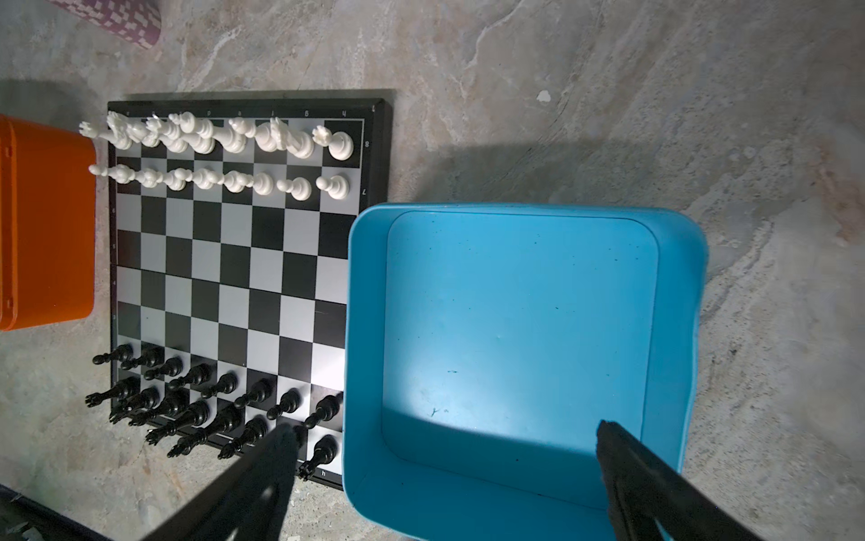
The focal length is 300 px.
Question: Current distance from fingertips to the smooth blue tray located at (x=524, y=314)? A rough figure will do. Spell it out.
Answer: Thirteen centimetres.

Question: quick check: the board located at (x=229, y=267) left or right of the tool tip
Answer: Left.

Question: Please report the distance between the lens and the board. A rough figure will do. Spell it out.
Answer: Twenty-six centimetres.

Question: how far do the fingers have to go forward to get to the black pawn located at (x=289, y=402)
A rough figure will do. Spell it out.
Answer: Eleven centimetres.

Question: Looking at the image, how far left or right of the fingertips is the black pawn located at (x=289, y=402)? A rough figure will do. Spell it out.
Answer: Left by twelve centimetres.

